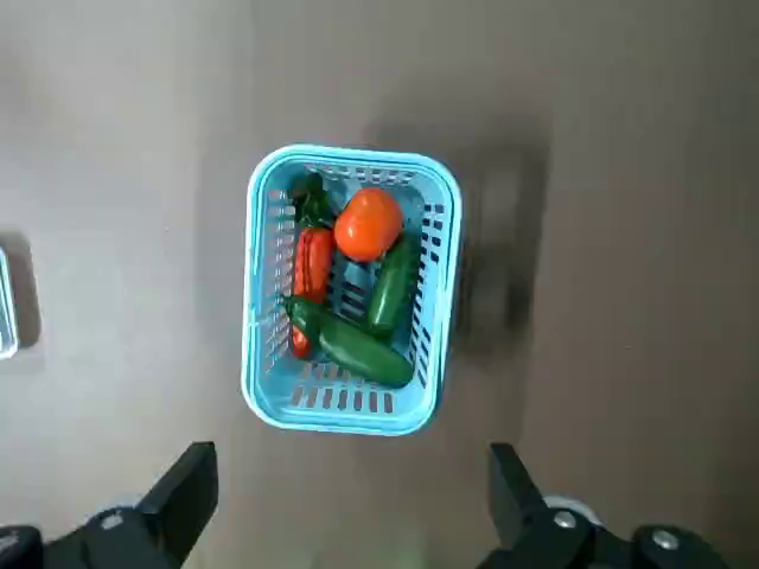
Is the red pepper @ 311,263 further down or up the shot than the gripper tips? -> up
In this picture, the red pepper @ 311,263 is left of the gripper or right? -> left
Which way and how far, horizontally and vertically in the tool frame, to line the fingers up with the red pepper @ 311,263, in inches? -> left by 3.0; up by 1.4
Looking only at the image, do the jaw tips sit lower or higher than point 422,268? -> lower
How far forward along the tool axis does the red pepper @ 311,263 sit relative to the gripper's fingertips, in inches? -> 15.7
